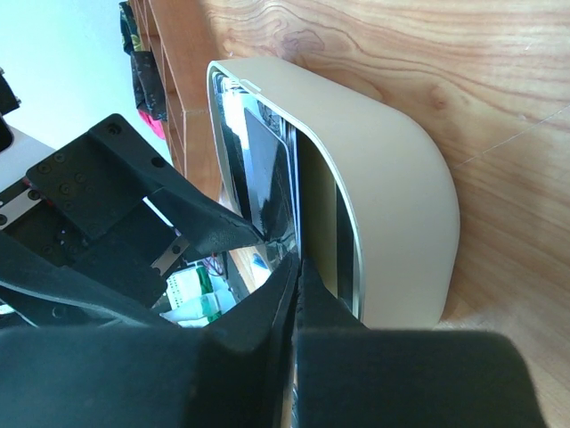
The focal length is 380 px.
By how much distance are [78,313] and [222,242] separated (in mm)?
81

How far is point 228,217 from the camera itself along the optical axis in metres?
0.207

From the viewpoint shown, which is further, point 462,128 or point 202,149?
point 202,149

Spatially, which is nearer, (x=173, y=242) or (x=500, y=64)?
(x=500, y=64)

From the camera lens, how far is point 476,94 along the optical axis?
106 millimetres

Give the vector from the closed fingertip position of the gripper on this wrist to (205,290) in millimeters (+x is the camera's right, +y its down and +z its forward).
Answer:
(-268, 235, 1151)

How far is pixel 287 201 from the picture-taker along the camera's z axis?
0.153 m

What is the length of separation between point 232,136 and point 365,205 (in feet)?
0.440

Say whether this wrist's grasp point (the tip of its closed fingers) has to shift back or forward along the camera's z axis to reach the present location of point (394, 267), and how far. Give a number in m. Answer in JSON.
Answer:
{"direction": "back", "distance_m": 0.039}

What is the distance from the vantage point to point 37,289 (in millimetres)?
179

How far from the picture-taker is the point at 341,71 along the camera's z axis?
0.173 meters

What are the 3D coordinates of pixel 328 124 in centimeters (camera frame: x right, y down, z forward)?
(1.4, -2.8, 12.0)

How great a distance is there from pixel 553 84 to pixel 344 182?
0.181ft

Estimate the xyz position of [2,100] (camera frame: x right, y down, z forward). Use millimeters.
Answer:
(-149, -60, 213)

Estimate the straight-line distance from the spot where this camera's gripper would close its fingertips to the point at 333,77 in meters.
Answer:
0.092

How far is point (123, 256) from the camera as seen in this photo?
235 millimetres

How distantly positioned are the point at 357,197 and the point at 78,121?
3.040 ft

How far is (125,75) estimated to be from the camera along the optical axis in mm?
861

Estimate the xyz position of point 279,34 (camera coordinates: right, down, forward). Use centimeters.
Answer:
(-0.3, -10.7, 22.8)

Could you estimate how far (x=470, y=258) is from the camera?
0.410 feet

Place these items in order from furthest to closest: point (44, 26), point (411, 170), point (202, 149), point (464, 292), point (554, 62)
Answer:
point (44, 26) > point (202, 149) > point (464, 292) > point (411, 170) > point (554, 62)

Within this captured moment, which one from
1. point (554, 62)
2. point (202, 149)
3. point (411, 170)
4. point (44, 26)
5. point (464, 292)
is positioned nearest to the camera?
point (554, 62)

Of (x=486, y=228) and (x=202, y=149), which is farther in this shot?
(x=202, y=149)

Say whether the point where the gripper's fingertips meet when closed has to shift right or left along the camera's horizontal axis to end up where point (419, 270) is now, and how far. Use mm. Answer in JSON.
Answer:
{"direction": "right", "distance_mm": 36}

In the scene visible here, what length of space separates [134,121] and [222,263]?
416mm

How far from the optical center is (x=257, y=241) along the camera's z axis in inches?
8.21

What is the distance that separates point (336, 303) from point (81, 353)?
68 mm
